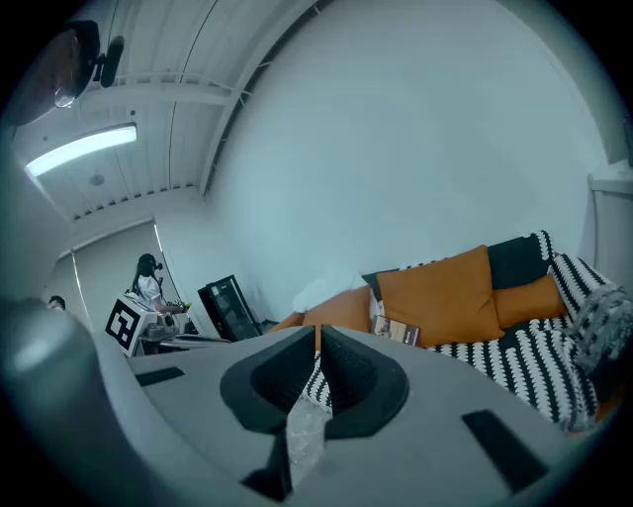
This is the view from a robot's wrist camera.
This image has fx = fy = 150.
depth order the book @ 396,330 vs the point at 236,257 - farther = The point at 236,257
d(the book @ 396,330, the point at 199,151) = 2.942 m
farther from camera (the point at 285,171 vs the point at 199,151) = The point at 199,151
